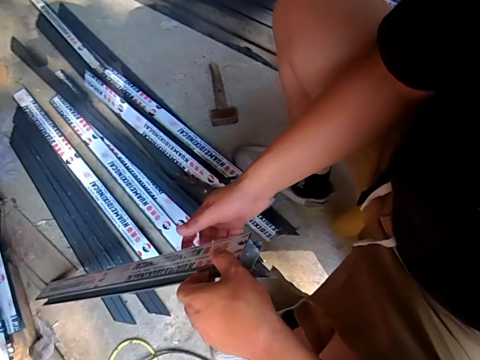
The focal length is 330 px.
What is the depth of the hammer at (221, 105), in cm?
100.5
